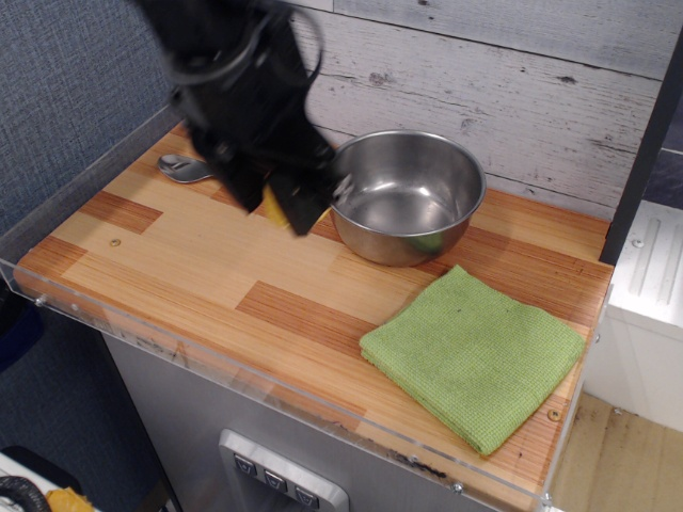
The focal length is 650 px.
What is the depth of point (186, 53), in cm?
25.6
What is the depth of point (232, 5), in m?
0.237
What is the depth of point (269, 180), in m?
0.302
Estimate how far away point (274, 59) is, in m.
0.279
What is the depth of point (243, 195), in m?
0.352
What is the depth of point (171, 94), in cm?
32.2
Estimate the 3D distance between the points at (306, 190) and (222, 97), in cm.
6.1
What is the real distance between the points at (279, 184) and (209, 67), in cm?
6.3
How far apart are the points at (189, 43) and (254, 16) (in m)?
0.035
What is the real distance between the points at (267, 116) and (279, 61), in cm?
2.5
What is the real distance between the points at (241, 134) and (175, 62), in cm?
4.2
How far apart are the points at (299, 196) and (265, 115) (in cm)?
4.0
